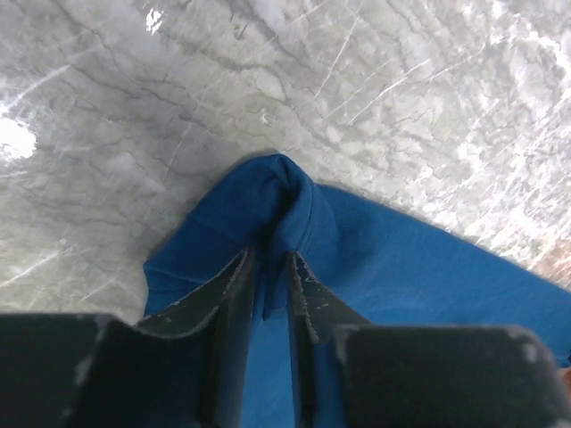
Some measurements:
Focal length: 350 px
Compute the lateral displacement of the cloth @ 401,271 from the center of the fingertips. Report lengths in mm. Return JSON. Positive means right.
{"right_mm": 81}

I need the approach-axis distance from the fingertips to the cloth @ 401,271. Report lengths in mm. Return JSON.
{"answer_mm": 36}

